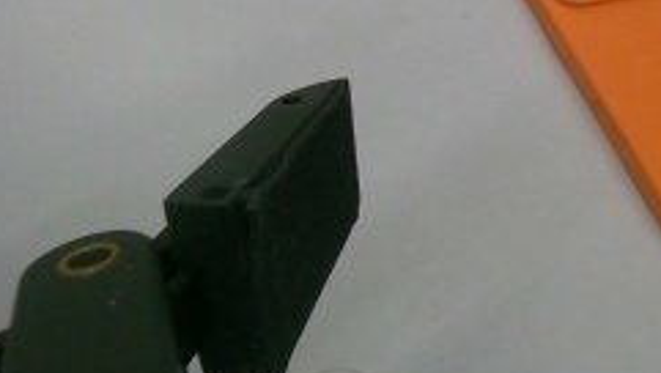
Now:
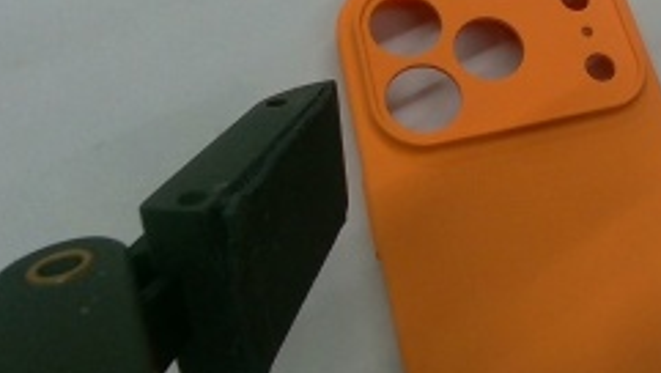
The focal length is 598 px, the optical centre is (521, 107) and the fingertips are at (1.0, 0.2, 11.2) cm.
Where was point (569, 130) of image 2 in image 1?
out of view
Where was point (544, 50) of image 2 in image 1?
out of view
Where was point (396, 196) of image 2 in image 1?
[573, 26]
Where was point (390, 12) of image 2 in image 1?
out of view
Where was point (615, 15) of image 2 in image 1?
out of view
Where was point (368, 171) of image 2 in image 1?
[555, 19]
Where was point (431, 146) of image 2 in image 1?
[582, 4]
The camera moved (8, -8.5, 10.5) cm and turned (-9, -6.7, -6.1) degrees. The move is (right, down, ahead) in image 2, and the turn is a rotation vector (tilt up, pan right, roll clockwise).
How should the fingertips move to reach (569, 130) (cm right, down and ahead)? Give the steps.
Same point in image 1: out of view, so can't triangulate
Estimated depth ≈ 13.9 cm
Right of the camera = (x − centre x) × depth / focal length = (569 − 521) × 13.9 / 598 = 1.1 cm
Down from the camera = (y − centre y) × depth / focal length = (130 − 107) × 13.9 / 598 = 0.5 cm
Offset = (right, down, depth) − fingertips = (1.1, 0.5, 13.9) − (1.0, 0.2, 11.2) = (0.1, 0.3, 2.7) cm
Between the fingers? no
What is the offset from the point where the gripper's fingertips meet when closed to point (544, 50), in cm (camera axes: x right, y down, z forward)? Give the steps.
Same point in image 1: out of view, so can't triangulate
Estimated depth ≈ 14.5 cm
Right of the camera = (x − centre x) × depth / focal length = (544 − 521) × 14.5 / 598 = 0.6 cm
Down from the camera = (y − centre y) × depth / focal length = (50 − 107) × 14.5 / 598 = -1.4 cm
Offset = (right, down, depth) − fingertips = (0.6, -1.4, 14.5) − (1.0, 0.2, 11.2) = (-0.4, -1.6, 3.3) cm
Between the fingers? no
